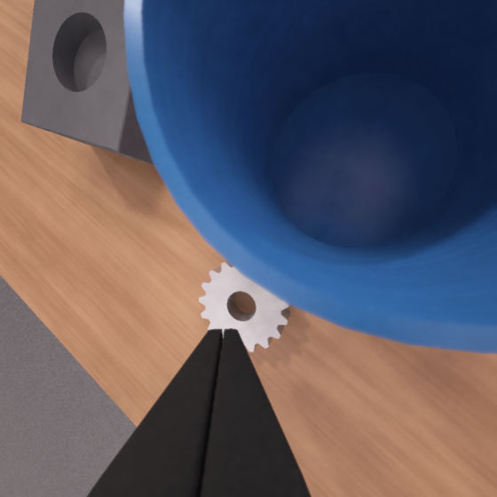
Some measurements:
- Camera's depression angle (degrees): 72
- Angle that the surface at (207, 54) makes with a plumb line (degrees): 0
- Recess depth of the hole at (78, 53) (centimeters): 1.0
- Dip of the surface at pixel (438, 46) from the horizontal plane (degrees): 90
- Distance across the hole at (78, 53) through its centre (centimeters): 3.1
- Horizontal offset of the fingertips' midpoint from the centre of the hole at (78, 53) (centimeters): 13.5
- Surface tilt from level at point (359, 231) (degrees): 0
